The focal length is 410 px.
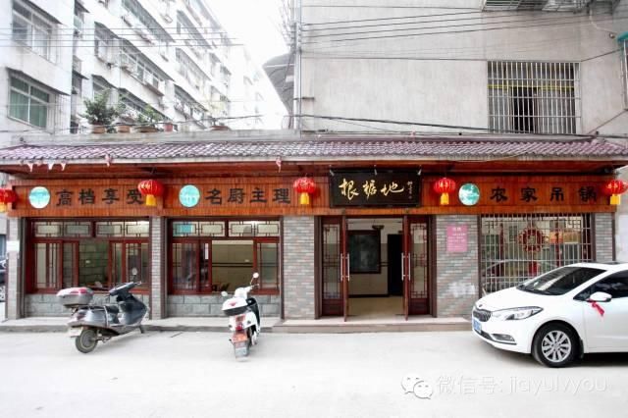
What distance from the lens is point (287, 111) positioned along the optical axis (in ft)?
54.5

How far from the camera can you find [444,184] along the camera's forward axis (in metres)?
8.28

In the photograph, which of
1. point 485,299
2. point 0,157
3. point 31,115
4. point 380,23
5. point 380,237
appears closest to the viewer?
point 485,299

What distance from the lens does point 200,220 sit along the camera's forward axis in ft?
30.4

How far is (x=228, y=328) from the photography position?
8219 millimetres

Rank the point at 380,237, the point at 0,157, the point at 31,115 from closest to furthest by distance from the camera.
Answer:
the point at 0,157
the point at 380,237
the point at 31,115

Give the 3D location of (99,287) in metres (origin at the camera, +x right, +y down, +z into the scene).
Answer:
(-4.93, 1.82, 9.38)

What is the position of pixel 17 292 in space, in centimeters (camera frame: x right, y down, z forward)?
(-659, 186, 905)

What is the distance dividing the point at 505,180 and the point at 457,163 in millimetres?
1361

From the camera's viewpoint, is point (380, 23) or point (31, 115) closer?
point (380, 23)

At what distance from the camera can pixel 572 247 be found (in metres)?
9.07

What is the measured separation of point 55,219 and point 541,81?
1209 cm

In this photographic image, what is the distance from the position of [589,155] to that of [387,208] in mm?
3984

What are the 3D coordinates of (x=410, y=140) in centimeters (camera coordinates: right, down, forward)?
(223, -157, 941)

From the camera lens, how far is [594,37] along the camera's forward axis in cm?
1009

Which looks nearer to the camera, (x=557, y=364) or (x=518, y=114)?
(x=557, y=364)

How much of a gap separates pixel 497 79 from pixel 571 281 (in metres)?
5.69

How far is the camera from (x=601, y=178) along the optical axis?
8844mm

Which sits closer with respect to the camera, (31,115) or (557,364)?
(557,364)

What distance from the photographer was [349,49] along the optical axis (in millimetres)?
9938

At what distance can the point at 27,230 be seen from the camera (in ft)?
30.6

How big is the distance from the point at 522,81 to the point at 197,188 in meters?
8.25

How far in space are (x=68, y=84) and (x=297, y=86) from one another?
14506 millimetres
